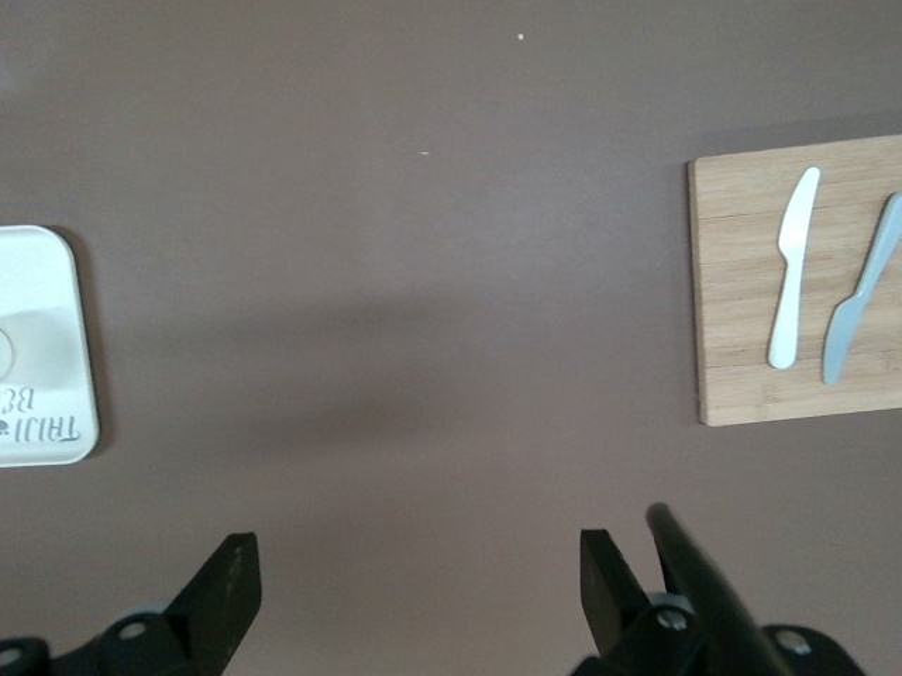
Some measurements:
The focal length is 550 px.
finger alignment to the wooden cutting board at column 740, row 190 (inches; count right and down as positive): [+10.1, -6.0]
